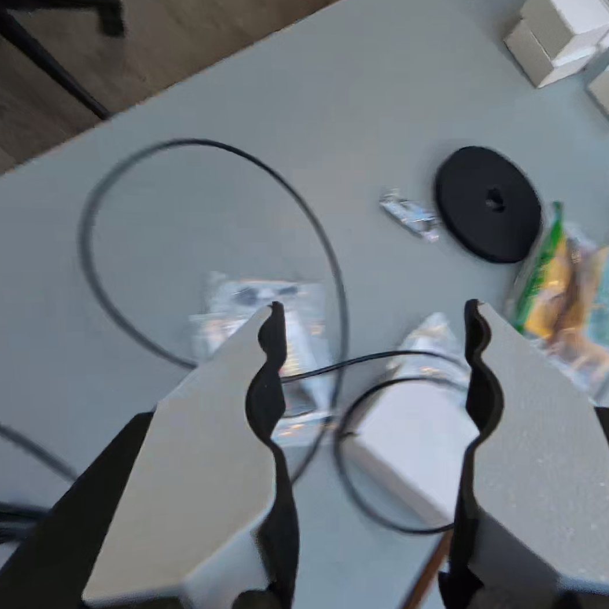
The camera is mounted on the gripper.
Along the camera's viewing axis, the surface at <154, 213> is 54.8 centimetres out.
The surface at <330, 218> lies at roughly 60.7 centimetres from the camera.
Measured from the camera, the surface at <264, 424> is 9.6 centimetres away.
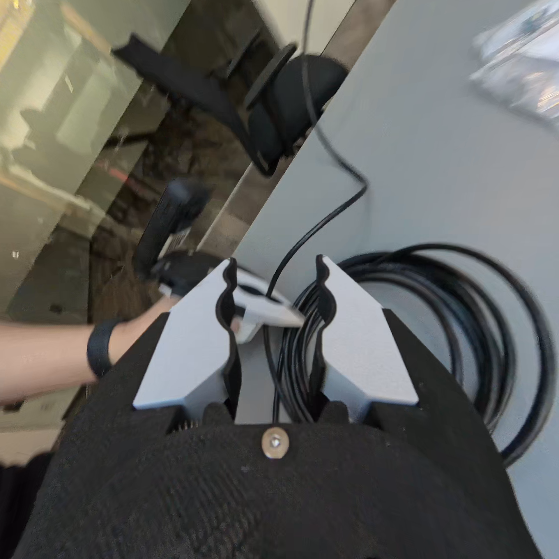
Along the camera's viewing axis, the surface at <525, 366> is 15.4 centimetres out.
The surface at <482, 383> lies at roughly 15.9 centimetres from the camera.
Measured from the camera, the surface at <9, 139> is 133.2 centimetres away.
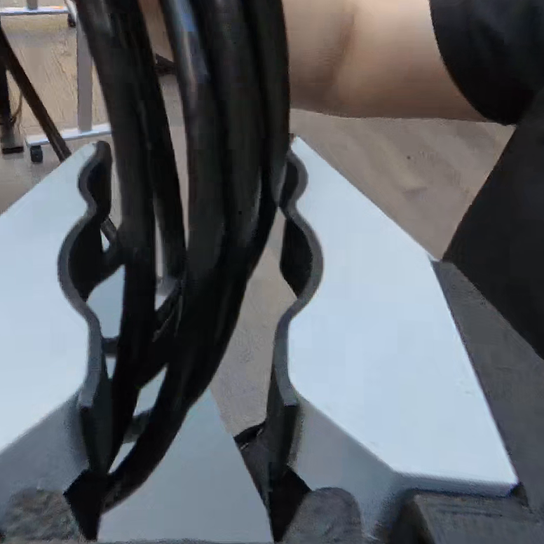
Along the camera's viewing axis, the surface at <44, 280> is 8.7 centimetres out.
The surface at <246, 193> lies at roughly 10.7 centimetres from the camera.
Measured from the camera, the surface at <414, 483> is 6.9 centimetres away.
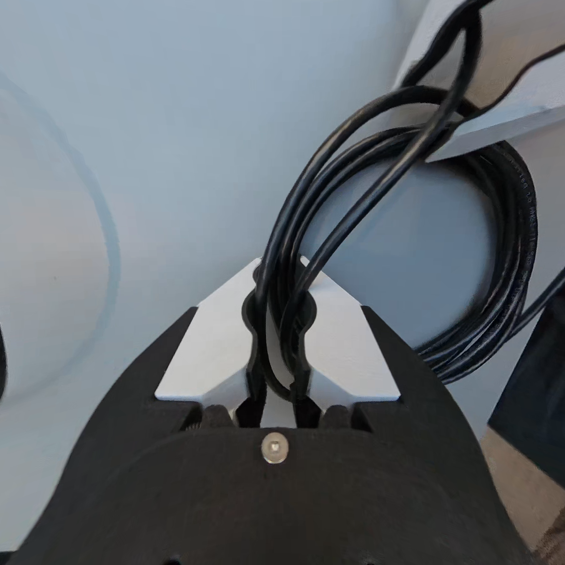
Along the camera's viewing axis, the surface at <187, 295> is 15.7 centimetres out.
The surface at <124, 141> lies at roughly 12.8 centimetres from the camera.
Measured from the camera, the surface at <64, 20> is 11.1 centimetres away.
